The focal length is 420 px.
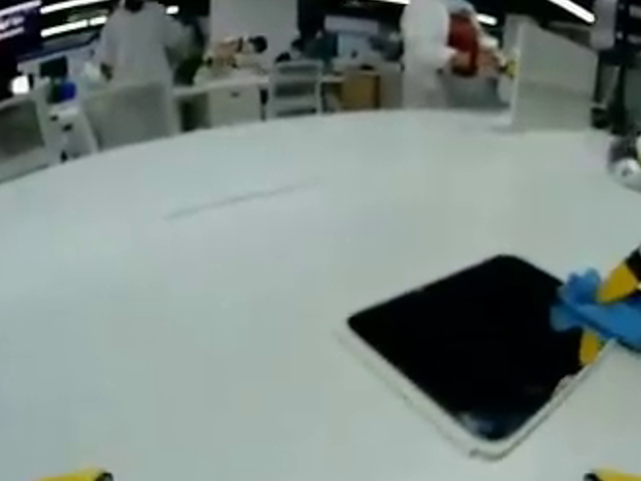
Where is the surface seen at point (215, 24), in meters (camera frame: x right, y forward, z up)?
(-1.493, 5.233, 3.116)

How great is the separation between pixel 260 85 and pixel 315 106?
0.564m

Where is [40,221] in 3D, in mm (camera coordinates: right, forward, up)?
(-467, 578, 46)

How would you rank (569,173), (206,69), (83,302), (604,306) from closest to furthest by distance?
(604,306) → (83,302) → (569,173) → (206,69)

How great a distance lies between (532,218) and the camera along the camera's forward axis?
1.811ft

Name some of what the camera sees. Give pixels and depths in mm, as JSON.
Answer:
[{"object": "white table", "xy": [159, 345], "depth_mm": 308}]

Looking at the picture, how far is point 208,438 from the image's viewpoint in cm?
22.8

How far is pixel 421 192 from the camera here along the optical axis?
0.630 m

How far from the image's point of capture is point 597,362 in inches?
10.74

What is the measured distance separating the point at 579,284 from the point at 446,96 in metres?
1.496

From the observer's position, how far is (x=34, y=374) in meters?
0.270

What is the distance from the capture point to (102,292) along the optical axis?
0.380m

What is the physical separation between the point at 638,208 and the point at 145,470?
0.871m

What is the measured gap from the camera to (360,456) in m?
0.216

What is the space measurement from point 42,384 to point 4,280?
9.40 inches

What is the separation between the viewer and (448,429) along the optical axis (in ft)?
0.744

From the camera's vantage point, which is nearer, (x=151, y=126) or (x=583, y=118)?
(x=583, y=118)

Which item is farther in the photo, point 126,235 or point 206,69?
point 206,69
